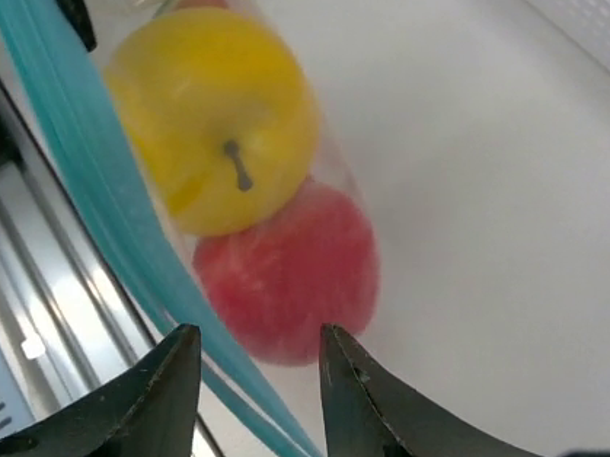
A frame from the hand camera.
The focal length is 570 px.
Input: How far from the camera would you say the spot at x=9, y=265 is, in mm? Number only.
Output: 395
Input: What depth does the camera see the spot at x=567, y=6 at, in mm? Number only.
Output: 383
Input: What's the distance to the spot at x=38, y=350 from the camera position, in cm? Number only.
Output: 37.1
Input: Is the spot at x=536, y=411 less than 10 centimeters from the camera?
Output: nope
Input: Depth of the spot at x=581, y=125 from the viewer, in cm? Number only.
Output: 39.0
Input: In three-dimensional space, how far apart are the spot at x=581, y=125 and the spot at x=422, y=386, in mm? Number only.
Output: 203
